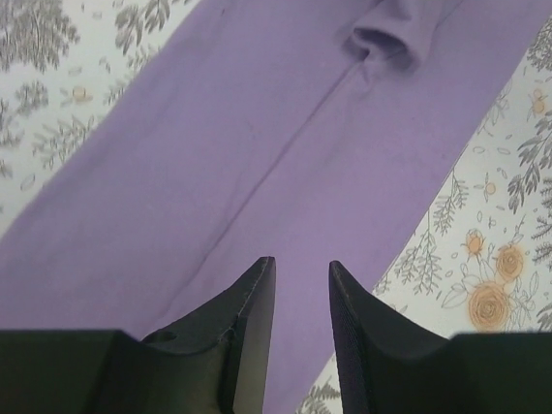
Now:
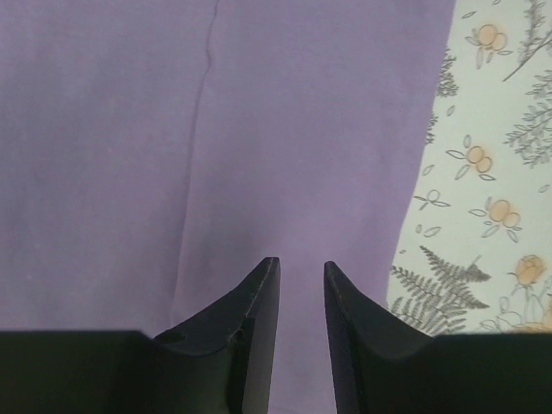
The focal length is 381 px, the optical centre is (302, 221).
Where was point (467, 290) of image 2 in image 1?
[324, 407]
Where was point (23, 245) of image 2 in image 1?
out of view
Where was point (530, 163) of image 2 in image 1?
hidden
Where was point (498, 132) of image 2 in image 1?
hidden
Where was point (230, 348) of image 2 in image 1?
on the gripper
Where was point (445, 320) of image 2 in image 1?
out of view
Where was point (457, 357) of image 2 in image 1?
on the gripper
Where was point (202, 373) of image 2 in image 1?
on the gripper
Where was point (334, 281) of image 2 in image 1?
on the gripper
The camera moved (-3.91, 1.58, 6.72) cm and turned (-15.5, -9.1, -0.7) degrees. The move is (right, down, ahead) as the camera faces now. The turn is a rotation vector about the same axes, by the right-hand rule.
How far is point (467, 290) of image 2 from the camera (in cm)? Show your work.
Same point in image 1: (324, 407)
Lens distortion: small
With the camera's turn undone = (324, 407) rotated by (15.5, 9.1, 0.7) degrees = (380, 295)
Disparity in x = 380 - 467 = -87 px
Pixels from centre = 380 - 302 = 78 px
Depth = (focal length * move right - pixels from centre * move ahead) / disparity = (381 * (-3.91) - 78 * 6.72) / (-87) = (-1489.71 - 524.16) / (-87) = -2013.87 / (-87) = 23.1 cm
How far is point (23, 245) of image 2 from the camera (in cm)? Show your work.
Same point in image 1: out of view, so can't triangulate
Depth by eye: about 19.9 cm
